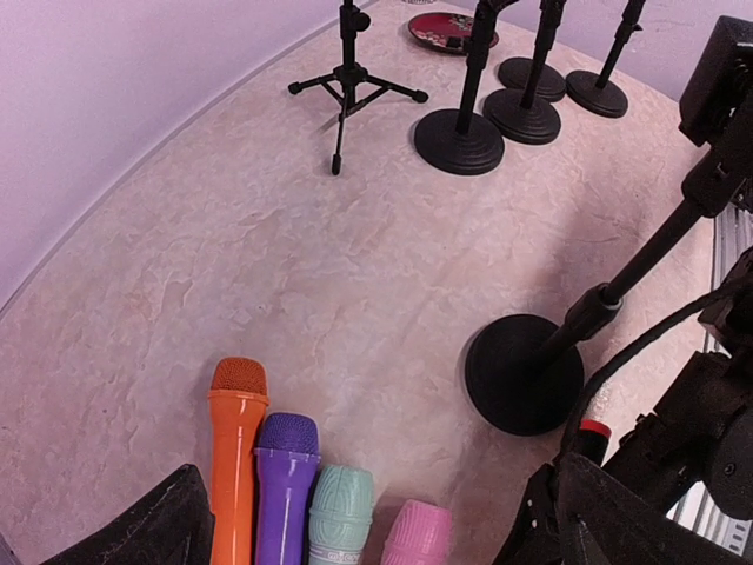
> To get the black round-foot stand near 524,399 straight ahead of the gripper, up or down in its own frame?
down
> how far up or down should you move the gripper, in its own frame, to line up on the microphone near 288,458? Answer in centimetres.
down by 13.9
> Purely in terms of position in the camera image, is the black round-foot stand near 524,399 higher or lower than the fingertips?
higher
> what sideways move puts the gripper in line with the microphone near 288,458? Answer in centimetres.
left by 6.2
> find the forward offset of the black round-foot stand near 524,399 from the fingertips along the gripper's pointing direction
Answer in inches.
7.3
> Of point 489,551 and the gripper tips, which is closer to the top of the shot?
the gripper tips
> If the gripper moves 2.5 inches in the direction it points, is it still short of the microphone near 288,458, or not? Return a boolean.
true
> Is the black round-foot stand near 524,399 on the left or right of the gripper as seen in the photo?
right
